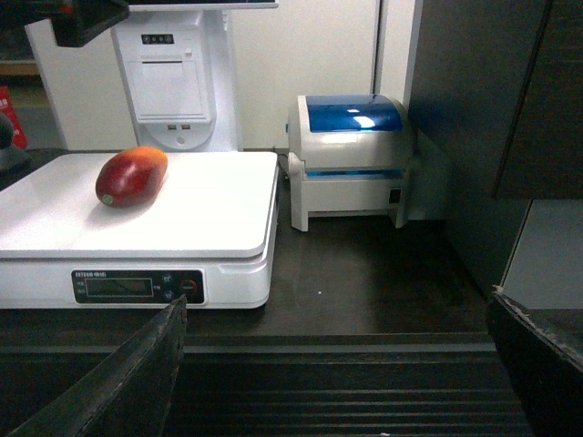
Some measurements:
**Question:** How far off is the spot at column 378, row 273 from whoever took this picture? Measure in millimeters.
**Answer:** 456 millimetres.

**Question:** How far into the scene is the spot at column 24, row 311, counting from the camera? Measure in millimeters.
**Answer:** 398 millimetres.

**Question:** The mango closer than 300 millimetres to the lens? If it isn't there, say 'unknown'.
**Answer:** No.

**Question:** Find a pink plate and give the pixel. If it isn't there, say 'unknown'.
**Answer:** unknown

